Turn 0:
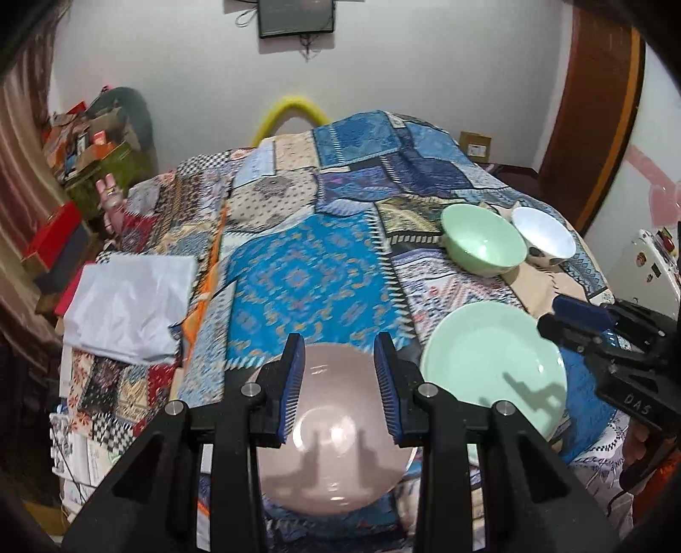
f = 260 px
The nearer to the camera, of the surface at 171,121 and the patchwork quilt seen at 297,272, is the patchwork quilt seen at 297,272.
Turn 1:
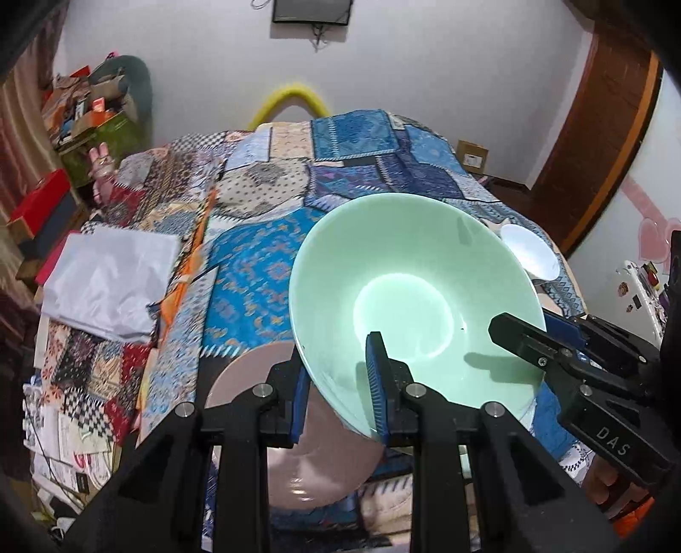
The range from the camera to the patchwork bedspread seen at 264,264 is 349 mm.
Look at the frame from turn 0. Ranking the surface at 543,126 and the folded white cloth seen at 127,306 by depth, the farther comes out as the surface at 543,126.
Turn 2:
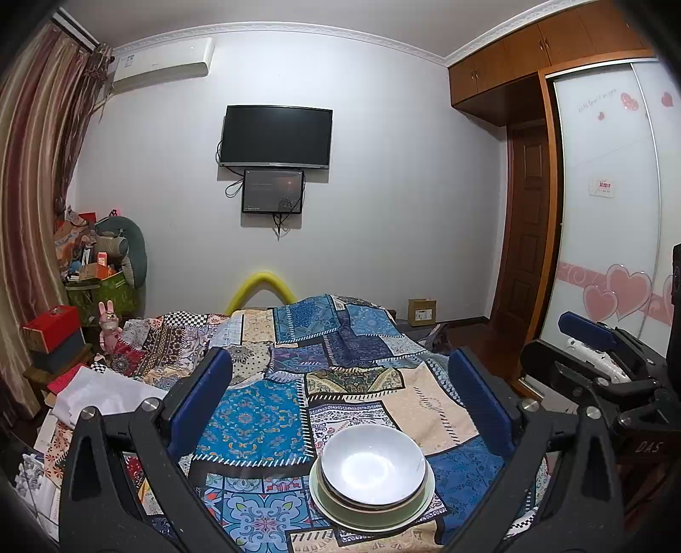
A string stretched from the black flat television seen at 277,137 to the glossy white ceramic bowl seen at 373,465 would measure 1714 mm.
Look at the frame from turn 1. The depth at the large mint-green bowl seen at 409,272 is 162 mm.
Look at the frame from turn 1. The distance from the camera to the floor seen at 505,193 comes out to 1877 mm.
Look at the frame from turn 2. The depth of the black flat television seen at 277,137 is 1480 mm.
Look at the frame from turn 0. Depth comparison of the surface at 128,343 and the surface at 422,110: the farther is the surface at 422,110.
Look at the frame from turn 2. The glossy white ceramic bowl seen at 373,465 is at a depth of 317 mm.
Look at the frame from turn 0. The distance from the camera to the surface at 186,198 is 787 mm.
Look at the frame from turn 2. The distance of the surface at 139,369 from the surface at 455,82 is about 2825 mm.
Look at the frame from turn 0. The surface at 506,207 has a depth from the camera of 455 mm.
